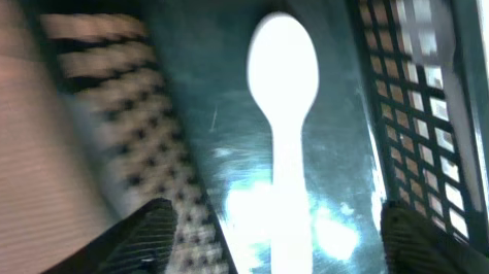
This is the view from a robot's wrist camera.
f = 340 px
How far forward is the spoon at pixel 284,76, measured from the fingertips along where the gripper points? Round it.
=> Approx. 9 cm
